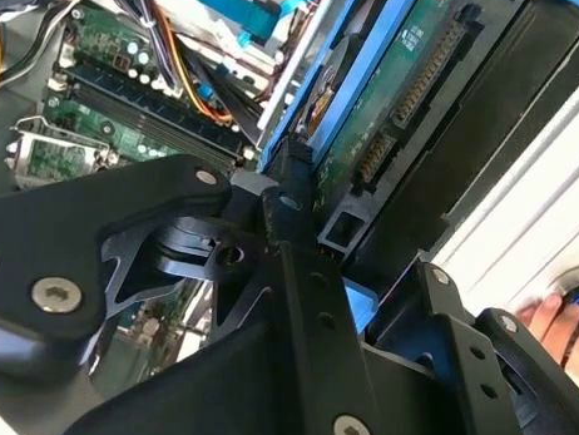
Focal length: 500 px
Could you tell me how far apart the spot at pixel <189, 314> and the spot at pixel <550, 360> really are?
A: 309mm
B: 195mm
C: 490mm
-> A
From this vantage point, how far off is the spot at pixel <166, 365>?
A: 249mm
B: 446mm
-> B
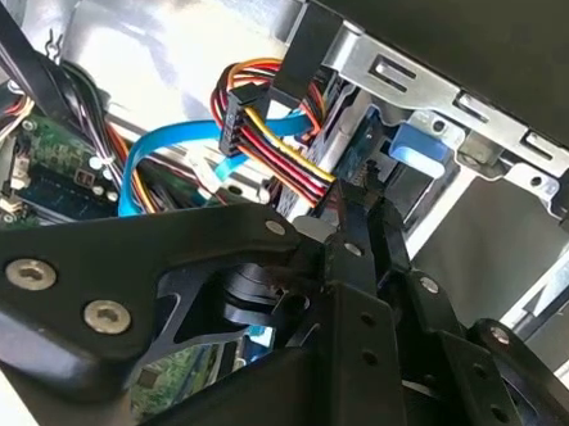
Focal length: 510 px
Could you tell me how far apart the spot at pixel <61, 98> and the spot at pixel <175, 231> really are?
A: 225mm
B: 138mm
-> B
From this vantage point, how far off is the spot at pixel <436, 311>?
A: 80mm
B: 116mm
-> B
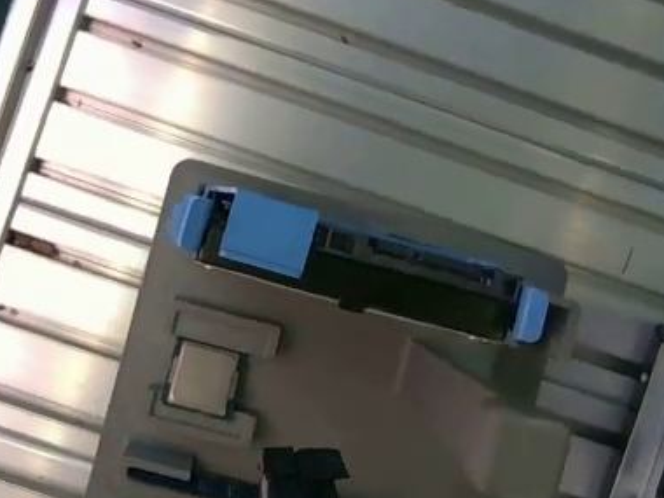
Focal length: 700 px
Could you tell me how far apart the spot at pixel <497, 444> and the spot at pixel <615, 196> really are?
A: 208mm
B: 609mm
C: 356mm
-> A
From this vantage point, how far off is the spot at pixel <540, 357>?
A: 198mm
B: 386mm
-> B
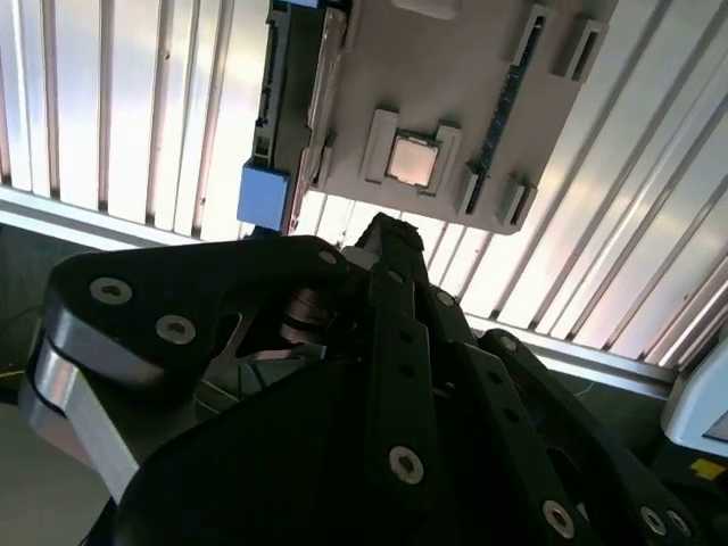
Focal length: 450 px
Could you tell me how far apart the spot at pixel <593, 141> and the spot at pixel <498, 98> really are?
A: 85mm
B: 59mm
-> A
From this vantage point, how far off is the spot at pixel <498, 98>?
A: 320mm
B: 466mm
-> A
